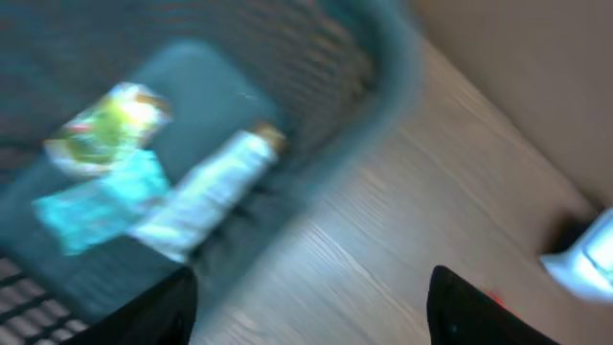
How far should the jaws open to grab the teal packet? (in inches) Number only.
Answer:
2.9
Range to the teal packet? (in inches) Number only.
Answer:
14.4
